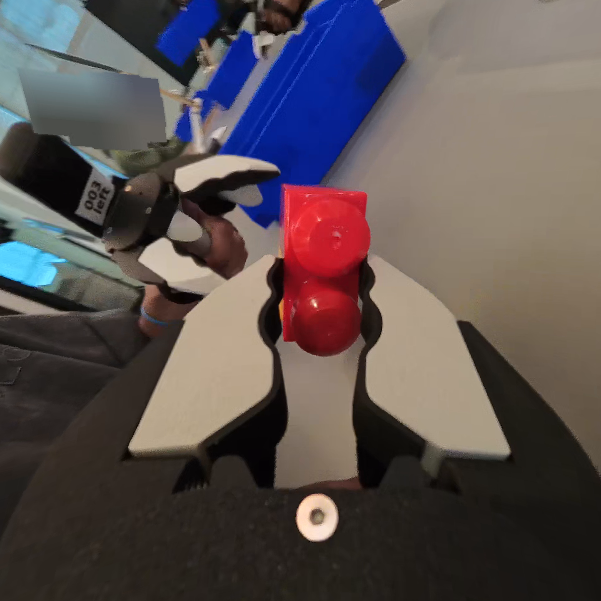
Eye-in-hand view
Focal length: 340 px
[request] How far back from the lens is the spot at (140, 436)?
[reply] around 6.7 centimeters
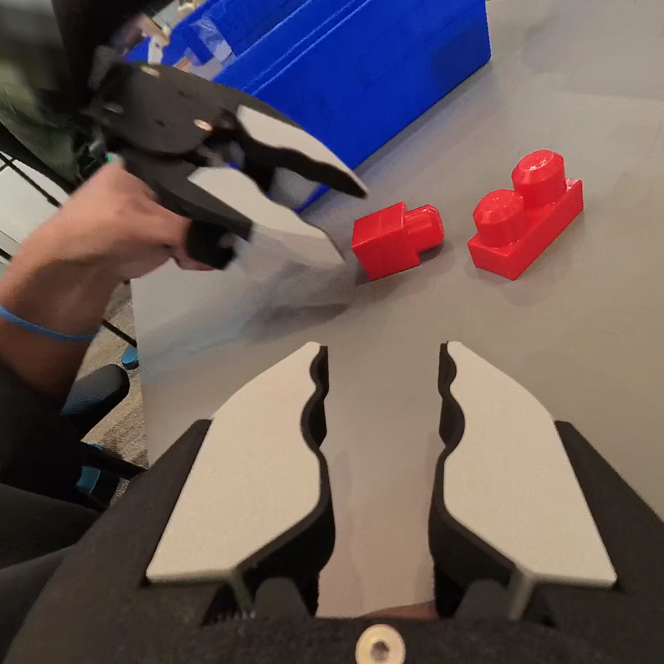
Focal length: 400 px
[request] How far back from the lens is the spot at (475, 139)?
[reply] around 33.9 centimeters
